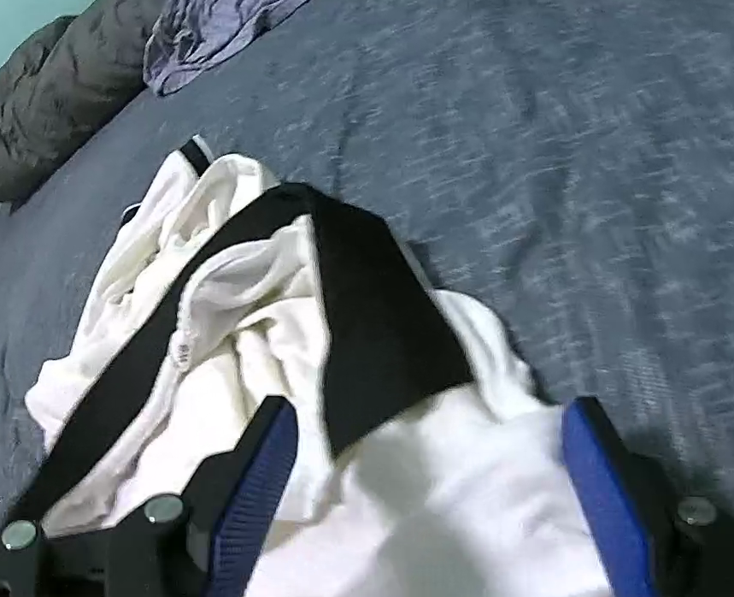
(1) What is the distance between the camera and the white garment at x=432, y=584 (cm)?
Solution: Around 11.6 cm.
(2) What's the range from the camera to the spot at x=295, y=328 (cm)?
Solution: 18.3 cm.
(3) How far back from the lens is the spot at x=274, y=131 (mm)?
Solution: 386 mm, roughly.
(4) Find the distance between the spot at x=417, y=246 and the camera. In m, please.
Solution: 0.232 m, roughly.
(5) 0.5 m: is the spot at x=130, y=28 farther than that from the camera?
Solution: yes
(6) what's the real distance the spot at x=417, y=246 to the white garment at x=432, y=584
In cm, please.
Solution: Around 14.9 cm.
